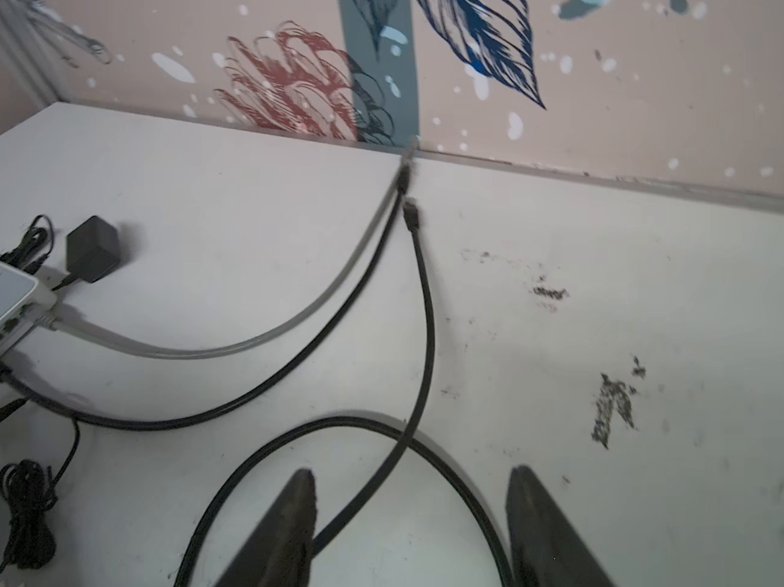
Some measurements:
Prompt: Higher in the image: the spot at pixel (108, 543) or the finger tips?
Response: the finger tips

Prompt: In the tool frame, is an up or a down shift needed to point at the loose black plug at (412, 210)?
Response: down

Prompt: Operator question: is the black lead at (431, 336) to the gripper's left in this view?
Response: no

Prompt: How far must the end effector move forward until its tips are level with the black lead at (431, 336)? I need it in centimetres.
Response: 18.9

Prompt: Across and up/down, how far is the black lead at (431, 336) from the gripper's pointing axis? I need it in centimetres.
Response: right by 1.7 / down by 10.5

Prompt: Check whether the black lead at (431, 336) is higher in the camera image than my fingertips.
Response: yes

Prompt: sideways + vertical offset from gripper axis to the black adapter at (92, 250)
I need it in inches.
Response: left by 11.1 / down by 2.9

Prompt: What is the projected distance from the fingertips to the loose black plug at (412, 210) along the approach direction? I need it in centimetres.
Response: 31.3

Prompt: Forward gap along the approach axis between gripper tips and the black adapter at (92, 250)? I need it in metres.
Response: 0.266

